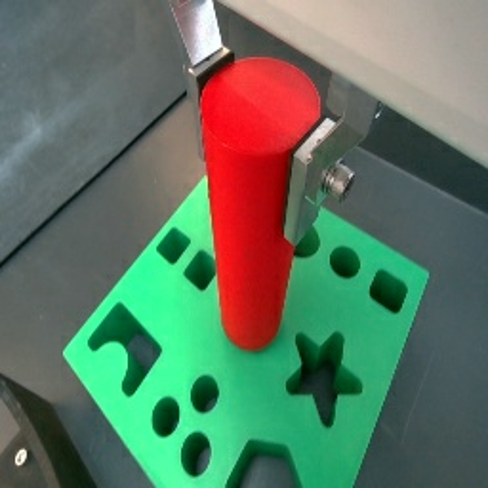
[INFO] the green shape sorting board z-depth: 22.5 cm
